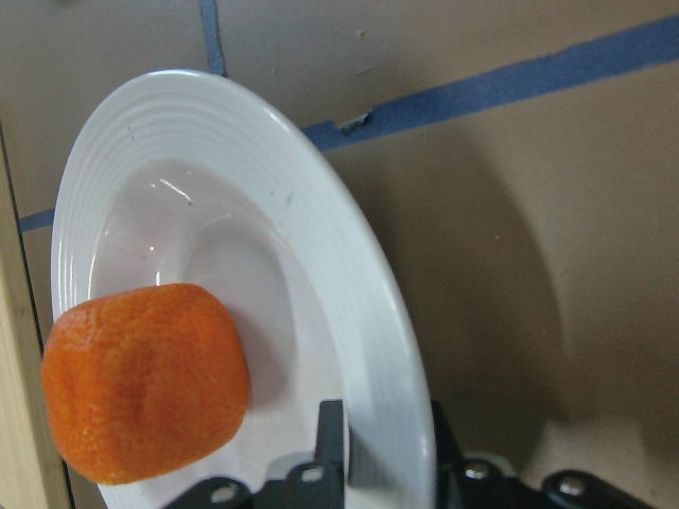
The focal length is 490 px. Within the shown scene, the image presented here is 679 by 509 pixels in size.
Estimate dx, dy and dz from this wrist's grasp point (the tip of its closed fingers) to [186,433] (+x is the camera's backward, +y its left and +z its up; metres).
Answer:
(-0.007, 0.065, -0.002)

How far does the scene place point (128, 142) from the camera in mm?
177

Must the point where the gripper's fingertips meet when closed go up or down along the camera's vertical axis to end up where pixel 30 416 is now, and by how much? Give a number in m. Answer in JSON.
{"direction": "down", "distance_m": 0.060}

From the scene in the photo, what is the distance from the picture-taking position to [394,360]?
11.0 centimetres

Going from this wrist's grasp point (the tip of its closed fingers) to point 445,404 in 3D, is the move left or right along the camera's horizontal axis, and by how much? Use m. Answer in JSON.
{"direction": "right", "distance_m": 0.020}

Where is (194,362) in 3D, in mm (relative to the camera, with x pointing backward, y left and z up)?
(-173, 53, -39)

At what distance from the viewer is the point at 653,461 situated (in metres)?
0.122

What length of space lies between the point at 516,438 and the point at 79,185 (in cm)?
18.8

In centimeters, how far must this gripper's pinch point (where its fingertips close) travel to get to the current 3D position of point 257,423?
6.2

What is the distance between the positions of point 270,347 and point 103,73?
16.8 cm

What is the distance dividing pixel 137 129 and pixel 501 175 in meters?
0.124

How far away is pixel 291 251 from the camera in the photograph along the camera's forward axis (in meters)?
0.166

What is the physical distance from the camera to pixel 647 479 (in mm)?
123

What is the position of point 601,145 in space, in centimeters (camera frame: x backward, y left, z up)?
(-11.9, -6.2, 2.6)

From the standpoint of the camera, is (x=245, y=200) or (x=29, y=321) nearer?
(x=245, y=200)

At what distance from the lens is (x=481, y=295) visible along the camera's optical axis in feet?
0.461

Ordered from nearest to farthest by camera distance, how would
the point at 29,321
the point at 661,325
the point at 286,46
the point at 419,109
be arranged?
the point at 661,325 → the point at 419,109 → the point at 286,46 → the point at 29,321

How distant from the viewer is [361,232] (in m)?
0.114

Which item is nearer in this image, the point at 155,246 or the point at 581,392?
the point at 581,392

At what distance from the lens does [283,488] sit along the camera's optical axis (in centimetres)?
11.5

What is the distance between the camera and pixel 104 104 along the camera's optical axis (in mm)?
175

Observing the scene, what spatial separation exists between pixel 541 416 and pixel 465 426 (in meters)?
0.024

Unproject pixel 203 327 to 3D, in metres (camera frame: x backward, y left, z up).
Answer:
(-0.180, 0.052, -0.028)

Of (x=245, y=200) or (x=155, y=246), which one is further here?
(x=155, y=246)

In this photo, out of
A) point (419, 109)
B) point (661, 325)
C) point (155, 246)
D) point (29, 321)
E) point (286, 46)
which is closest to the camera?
point (661, 325)

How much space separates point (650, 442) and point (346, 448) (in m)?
0.077
